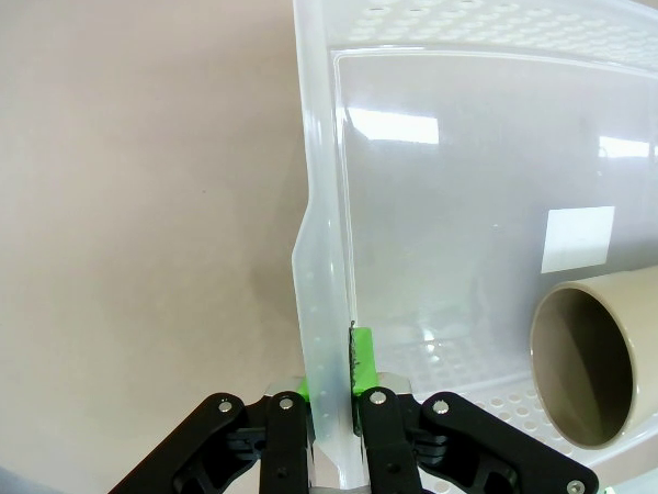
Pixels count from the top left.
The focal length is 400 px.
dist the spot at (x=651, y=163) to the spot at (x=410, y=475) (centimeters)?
roughly 22.7 cm
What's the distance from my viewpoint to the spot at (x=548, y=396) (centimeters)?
roughly 19.4 cm
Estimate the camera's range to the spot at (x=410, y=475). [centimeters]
roughly 7.7 cm
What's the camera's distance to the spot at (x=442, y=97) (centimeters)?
roughly 16.7 cm
